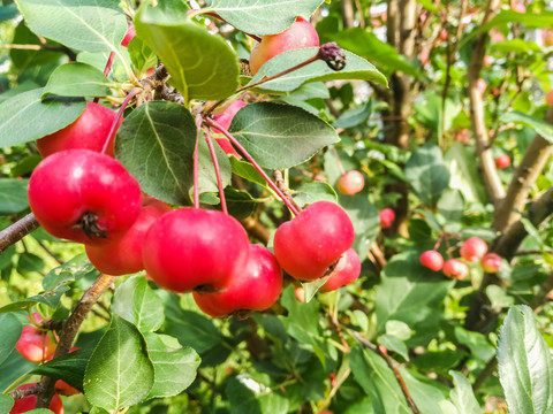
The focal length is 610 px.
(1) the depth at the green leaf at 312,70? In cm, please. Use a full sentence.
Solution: From the viewpoint of this photo, the green leaf at 312,70 is 17.7 centimetres away.
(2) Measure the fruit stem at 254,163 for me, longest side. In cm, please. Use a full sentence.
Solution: A ruler laid along the fruit stem at 254,163 would read about 3.9 centimetres.
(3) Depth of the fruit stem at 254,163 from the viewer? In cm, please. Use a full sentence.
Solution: The fruit stem at 254,163 lies at roughly 18.3 centimetres from the camera.
